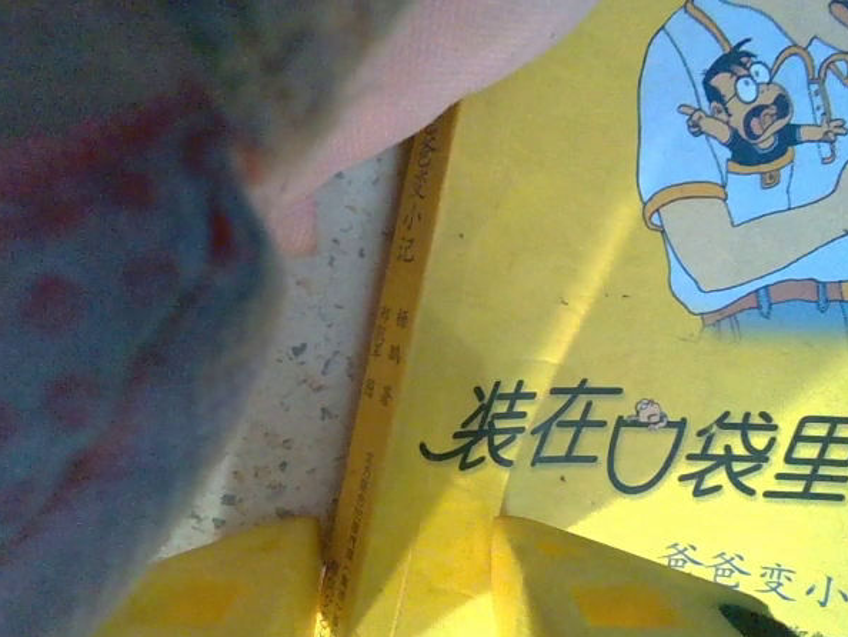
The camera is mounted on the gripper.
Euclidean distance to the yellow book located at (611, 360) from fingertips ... 0.046 metres
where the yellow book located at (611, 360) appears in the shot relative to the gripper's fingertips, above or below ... above
